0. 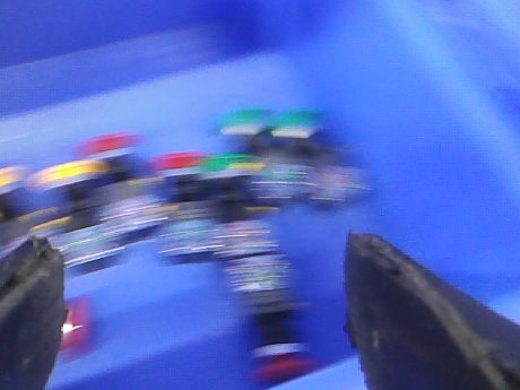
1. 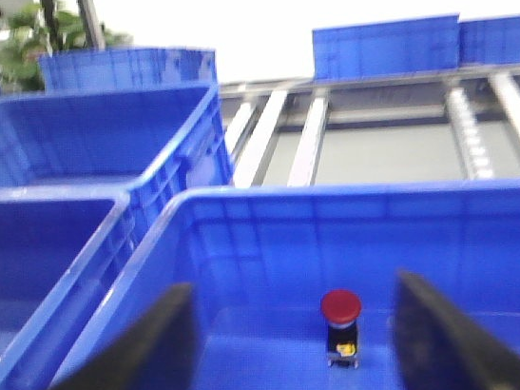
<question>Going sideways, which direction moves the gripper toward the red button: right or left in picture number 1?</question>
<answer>right</answer>
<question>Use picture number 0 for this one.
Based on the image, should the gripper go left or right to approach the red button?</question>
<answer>left</answer>
